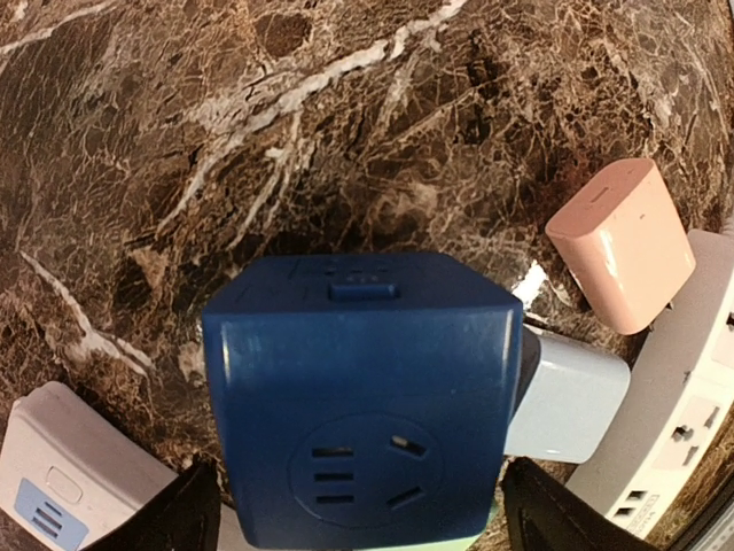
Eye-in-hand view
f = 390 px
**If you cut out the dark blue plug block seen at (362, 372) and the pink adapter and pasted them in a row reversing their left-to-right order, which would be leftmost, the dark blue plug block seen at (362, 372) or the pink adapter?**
The pink adapter

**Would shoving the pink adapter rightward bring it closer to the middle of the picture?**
No

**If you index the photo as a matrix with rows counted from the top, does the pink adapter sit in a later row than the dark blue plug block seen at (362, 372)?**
No

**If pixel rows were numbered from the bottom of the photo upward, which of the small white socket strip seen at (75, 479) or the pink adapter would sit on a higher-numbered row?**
The pink adapter

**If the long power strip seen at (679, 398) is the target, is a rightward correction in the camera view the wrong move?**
No

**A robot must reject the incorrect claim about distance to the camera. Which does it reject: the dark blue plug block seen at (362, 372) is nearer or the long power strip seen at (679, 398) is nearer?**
The long power strip is nearer

